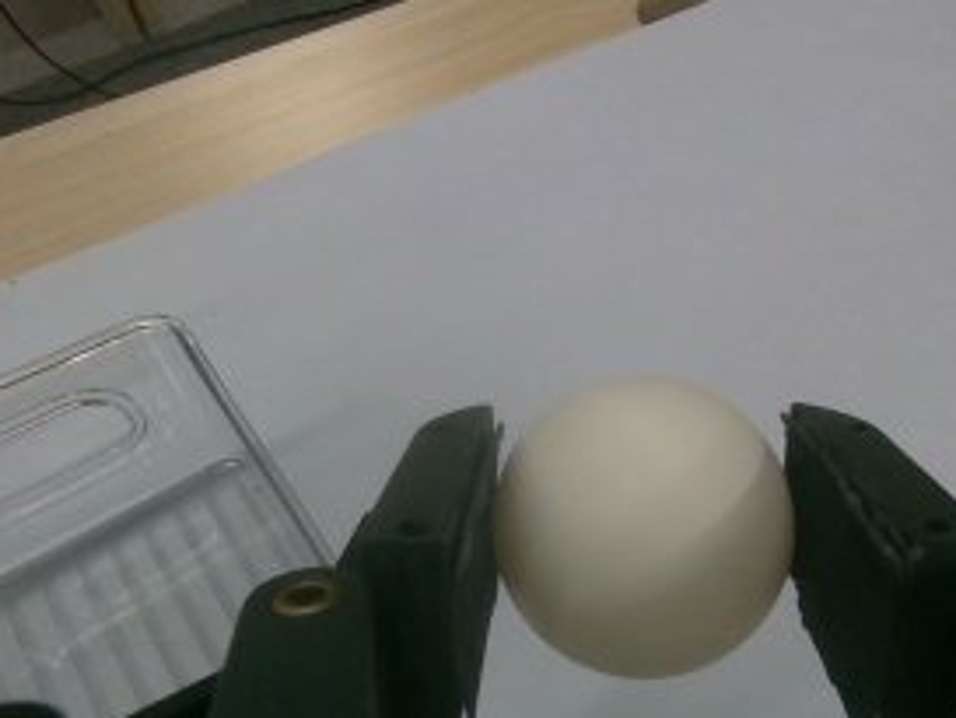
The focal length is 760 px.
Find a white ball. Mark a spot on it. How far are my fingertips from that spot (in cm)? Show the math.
Where the fingertips would meet: pixel (632, 471), depth ≈ 11.4 cm
White ball: pixel (642, 499), depth ≈ 8.1 cm
Ahead = object depth − fingertip depth = 8.1 − 11.4 = -3.3 cm
Right of the fingertips ≈ -0.2 cm
Down from the fingertips ≈ 0.1 cm
Total distance = √(ahead² + right² + down²) = √((-3.3)² + (-0.2)² + 0.1²) = 3.3 cm
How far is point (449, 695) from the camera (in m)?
0.07
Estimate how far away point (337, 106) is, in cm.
36.0
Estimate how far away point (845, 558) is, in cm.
8.0
